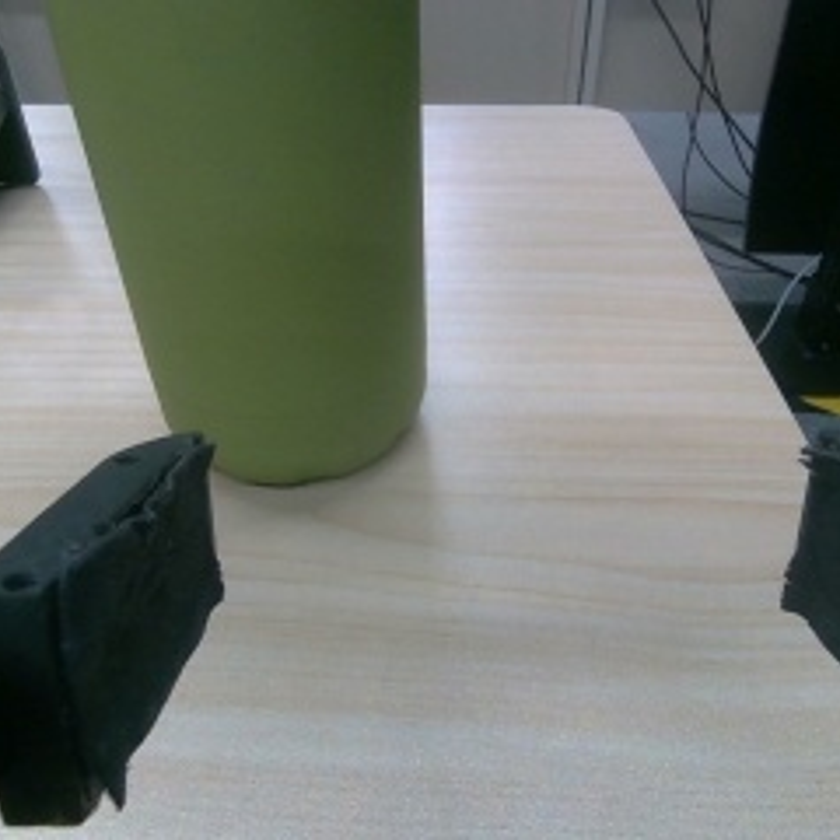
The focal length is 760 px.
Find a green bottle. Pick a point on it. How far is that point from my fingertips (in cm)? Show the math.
Where the fingertips would meet: at (496, 464), depth ~ 11.2 cm
Green bottle: at (243, 96), depth ~ 13.2 cm
Ahead = object depth - fingertip depth = 13.2 - 11.2 = 2.0 cm
Right of the fingertips ~ -4.2 cm
Down from the fingertips ~ -6.3 cm
Total distance = sqrt(ahead**2 + right**2 + down**2) = sqrt(2.0**2 + (-4.2)**2 + (-6.3)**2) = 7.8 cm
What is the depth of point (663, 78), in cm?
148.9
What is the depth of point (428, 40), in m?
1.458
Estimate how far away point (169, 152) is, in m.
0.139
